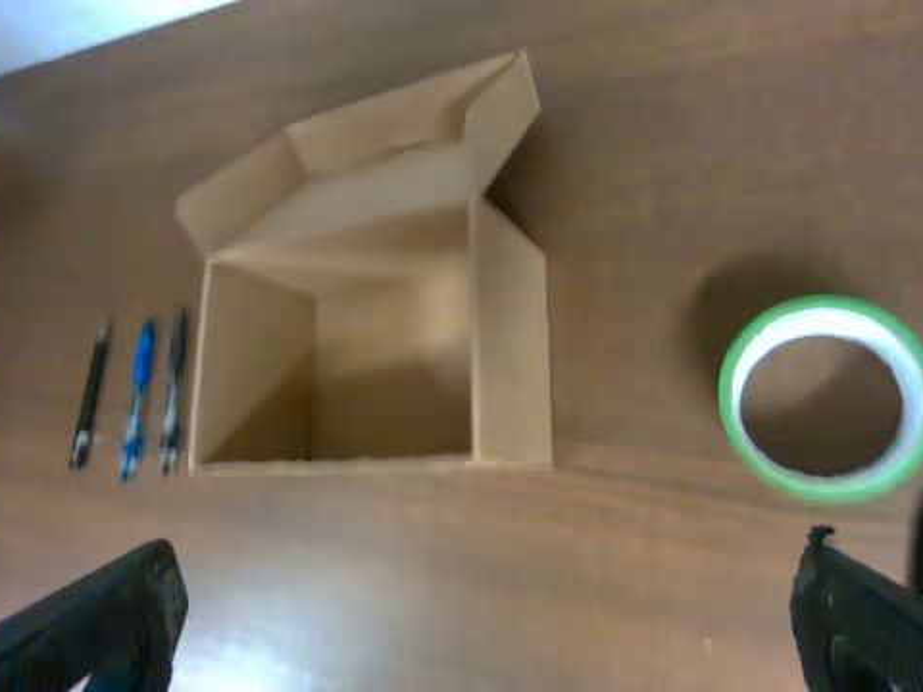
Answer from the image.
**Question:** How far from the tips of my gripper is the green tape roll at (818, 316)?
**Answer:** 25.6 cm

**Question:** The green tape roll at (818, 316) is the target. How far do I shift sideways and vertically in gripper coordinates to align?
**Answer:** right: 15.3 cm, then down: 3.9 cm

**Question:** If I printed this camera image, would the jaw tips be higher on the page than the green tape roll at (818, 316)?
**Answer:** no

